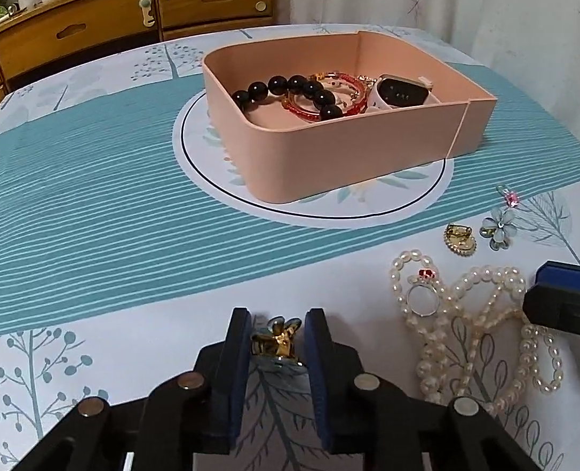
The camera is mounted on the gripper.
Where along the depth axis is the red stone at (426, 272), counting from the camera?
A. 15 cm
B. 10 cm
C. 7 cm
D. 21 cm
A. 15 cm
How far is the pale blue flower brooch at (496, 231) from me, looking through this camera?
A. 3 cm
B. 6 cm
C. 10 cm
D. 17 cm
D. 17 cm
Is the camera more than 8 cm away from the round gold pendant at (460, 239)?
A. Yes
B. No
A. Yes
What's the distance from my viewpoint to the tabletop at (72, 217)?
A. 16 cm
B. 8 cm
A. 16 cm
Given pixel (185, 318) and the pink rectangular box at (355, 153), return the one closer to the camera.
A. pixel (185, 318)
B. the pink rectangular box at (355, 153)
A. pixel (185, 318)
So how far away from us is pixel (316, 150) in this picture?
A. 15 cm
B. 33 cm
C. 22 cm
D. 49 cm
A. 15 cm
